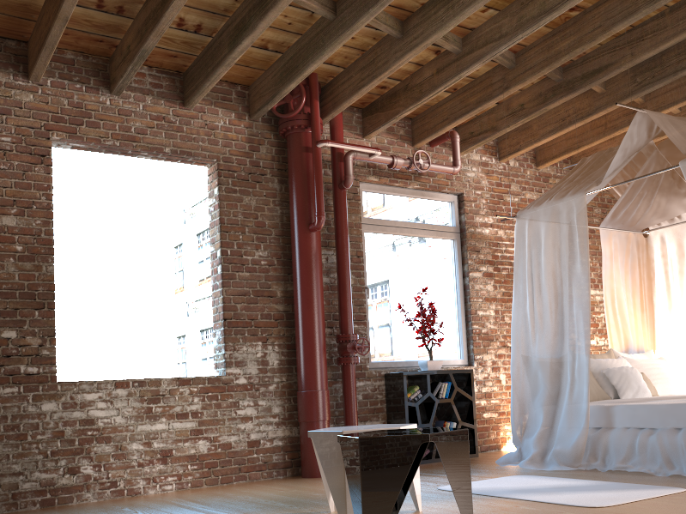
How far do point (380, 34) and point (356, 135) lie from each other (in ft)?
4.56

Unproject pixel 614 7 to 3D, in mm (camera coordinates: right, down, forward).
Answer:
(1980, -1820, 5650)

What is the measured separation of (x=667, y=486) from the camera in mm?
4423

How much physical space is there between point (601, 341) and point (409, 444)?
6.17m

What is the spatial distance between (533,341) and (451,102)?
247 cm

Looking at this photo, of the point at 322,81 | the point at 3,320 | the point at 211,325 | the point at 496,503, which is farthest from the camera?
the point at 211,325

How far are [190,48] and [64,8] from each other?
126 centimetres

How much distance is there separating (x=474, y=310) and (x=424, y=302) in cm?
58

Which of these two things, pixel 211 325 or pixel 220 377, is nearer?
pixel 220 377

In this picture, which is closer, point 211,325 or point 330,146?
point 330,146

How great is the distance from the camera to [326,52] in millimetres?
5709

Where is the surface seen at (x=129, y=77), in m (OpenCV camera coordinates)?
(-1.58, -1.32, 5.88)

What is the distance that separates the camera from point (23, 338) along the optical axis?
5455 millimetres

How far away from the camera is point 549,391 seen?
5.88 m

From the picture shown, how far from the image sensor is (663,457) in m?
4.95

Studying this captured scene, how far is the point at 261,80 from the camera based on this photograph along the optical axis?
658 centimetres

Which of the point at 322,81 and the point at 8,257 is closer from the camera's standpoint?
the point at 8,257

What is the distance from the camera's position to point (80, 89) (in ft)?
19.7

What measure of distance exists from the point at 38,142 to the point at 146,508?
109 inches

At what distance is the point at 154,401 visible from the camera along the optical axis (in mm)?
5843

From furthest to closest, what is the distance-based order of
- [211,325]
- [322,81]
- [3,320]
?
[211,325] > [322,81] > [3,320]

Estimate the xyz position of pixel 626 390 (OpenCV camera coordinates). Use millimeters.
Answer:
(2366, 1110, 6122)

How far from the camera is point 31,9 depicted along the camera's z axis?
5.46 metres
